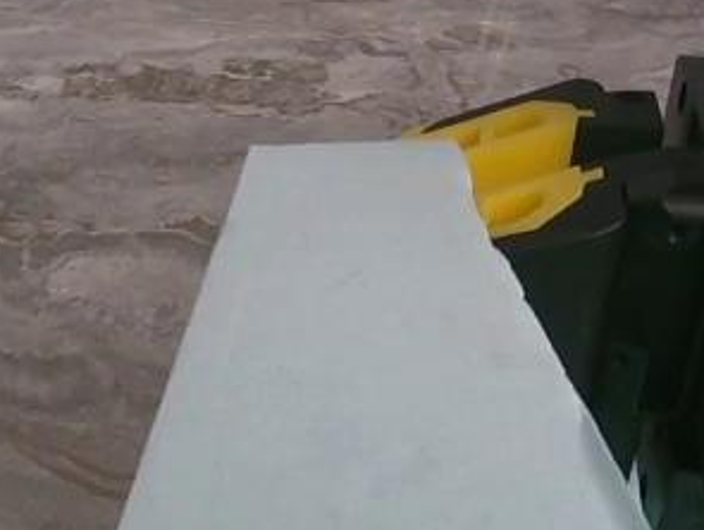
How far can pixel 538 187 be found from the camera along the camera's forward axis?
0.536ft

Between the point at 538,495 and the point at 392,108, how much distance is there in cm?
38.4

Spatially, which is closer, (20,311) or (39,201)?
(20,311)

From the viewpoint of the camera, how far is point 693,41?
1.876ft

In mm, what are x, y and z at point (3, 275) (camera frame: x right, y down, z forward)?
(-117, 4, 319)

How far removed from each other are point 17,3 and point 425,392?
1.327 ft

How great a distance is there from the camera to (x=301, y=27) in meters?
0.48

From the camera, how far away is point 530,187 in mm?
164

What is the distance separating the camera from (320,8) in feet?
1.64

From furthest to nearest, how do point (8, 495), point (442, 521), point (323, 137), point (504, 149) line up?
point (323, 137) → point (8, 495) → point (504, 149) → point (442, 521)

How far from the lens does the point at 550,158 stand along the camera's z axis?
0.18 metres

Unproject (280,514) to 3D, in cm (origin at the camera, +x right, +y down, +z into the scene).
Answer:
(-0.6, 2.0, 7.2)

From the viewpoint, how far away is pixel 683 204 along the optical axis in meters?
0.15

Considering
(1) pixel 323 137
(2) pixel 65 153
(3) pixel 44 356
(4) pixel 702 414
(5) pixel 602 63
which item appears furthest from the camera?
(5) pixel 602 63

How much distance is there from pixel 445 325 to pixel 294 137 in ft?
1.04

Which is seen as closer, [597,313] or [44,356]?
[597,313]

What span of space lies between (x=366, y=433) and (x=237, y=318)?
2.9cm

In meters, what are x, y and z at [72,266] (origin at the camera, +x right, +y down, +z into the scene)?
(-0.096, 0.001, 0.329)

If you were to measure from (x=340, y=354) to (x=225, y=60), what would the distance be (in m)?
0.36

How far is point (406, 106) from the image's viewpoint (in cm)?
44.9

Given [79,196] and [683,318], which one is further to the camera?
[79,196]

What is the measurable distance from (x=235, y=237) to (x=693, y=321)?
77mm

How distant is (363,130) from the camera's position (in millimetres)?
427
